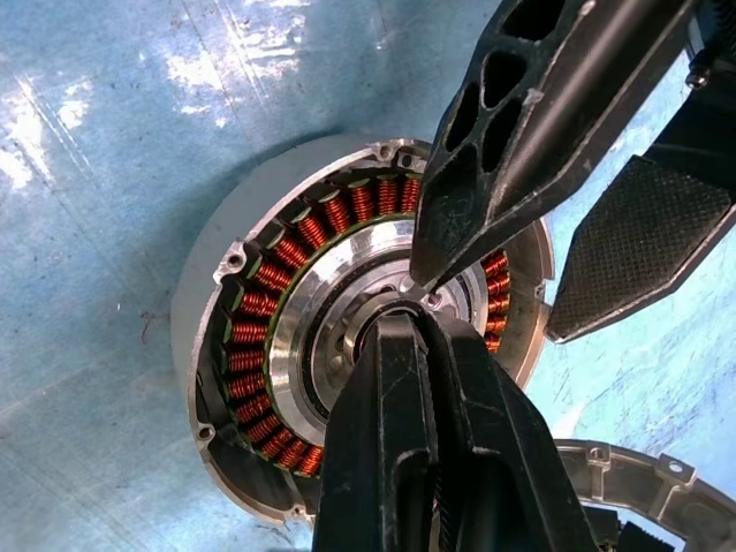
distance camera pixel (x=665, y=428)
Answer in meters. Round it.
0.29 m.
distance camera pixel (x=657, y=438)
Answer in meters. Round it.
0.28 m.
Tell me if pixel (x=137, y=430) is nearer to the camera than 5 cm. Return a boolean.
False
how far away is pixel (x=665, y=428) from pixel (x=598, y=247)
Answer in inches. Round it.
9 in.
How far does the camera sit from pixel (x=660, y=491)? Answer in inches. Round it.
4 in.
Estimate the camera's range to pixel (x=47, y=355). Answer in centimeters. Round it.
10 cm.
